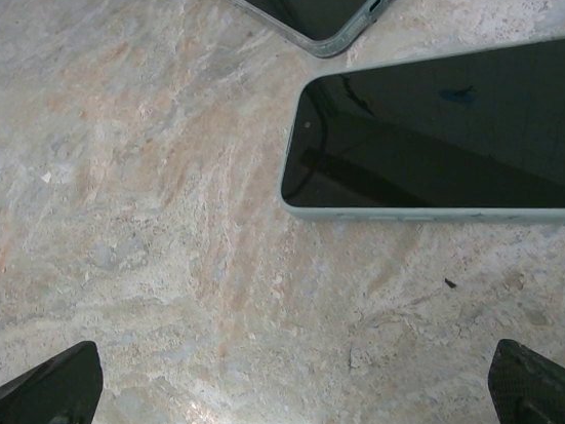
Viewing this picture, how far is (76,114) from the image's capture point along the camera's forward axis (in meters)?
0.32

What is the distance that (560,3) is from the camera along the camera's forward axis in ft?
0.54

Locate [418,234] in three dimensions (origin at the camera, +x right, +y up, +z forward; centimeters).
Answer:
(5.3, -0.9, 15.6)

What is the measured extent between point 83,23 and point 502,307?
1.382 feet

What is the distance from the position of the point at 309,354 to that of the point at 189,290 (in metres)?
0.07

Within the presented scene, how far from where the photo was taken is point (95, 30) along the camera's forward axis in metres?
0.36

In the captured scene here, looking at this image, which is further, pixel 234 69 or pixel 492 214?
pixel 234 69

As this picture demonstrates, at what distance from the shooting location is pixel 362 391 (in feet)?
0.47

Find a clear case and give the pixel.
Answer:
[363,15]

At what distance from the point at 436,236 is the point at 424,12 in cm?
11.6

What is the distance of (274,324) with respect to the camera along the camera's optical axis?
170mm

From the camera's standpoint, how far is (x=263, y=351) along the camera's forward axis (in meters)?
0.17

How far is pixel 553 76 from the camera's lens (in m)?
0.14

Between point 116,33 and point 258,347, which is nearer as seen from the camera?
point 258,347

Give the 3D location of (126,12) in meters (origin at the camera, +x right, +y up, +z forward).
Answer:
(-0.135, 0.172, 0.348)

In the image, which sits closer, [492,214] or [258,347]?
[492,214]

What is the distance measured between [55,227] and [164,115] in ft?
0.35

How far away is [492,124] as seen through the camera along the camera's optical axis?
0.15m
